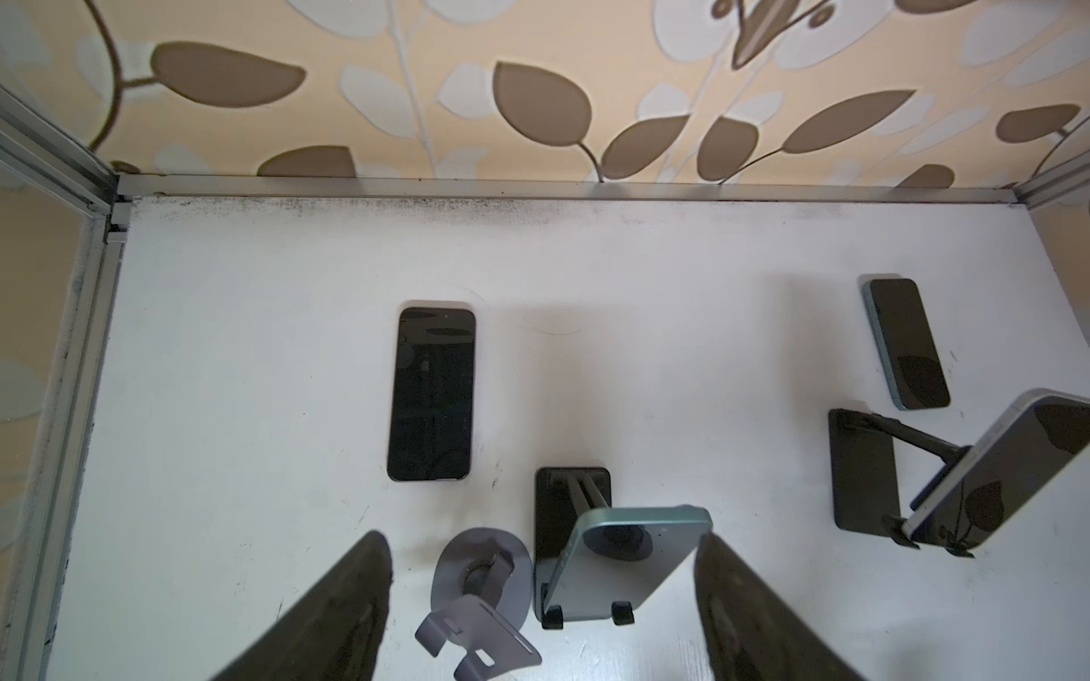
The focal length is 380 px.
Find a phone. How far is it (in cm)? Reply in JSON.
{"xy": [429, 450], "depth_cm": 33.2}
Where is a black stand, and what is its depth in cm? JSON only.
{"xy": [860, 433], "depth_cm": 40.1}
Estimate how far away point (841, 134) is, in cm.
42.9
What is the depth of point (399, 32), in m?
0.278
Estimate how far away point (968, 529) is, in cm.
31.5
